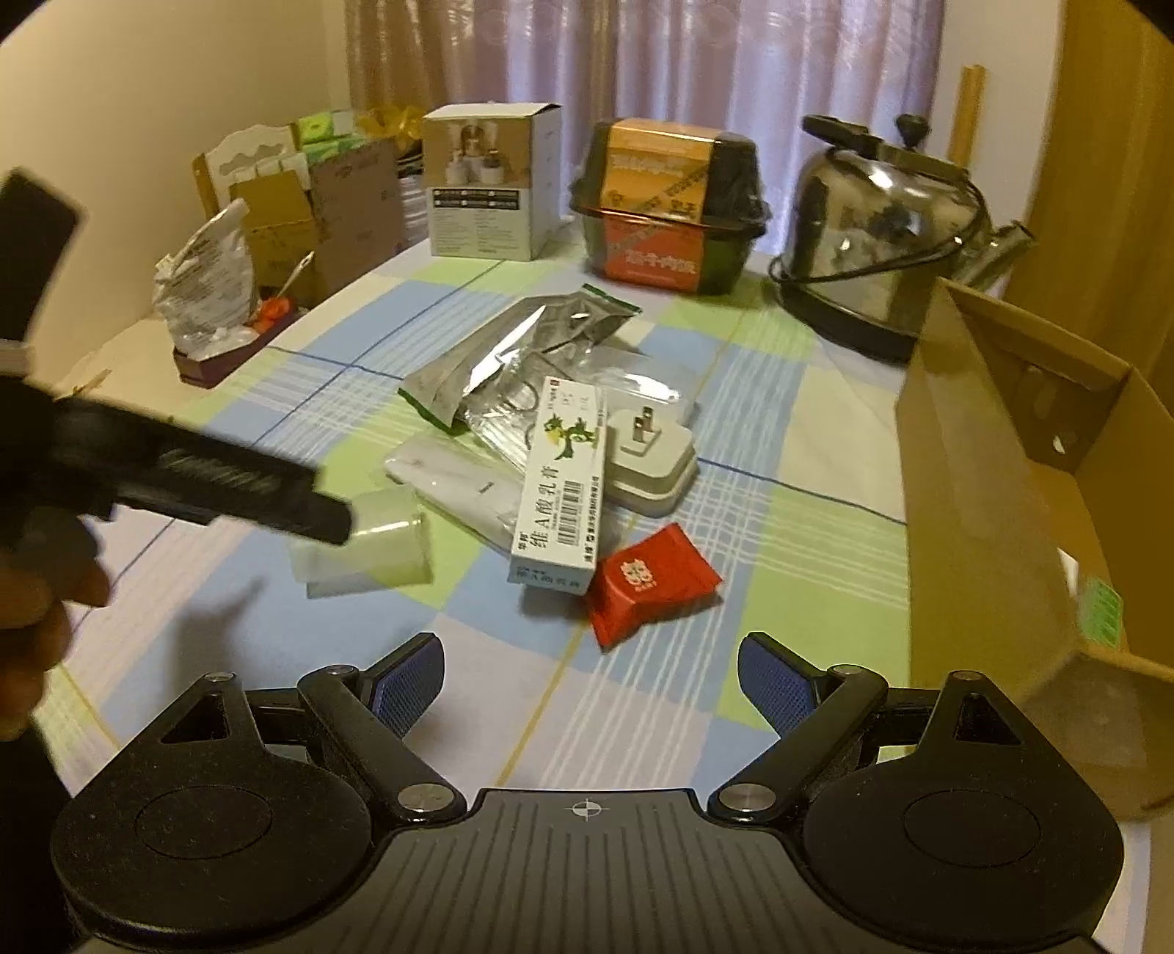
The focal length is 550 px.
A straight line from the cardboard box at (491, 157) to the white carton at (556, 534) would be 482 millimeters long.
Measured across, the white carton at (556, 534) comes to 39 millimeters.
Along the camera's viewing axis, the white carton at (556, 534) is 253 millimeters out.
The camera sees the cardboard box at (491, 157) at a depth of 508 millimeters.
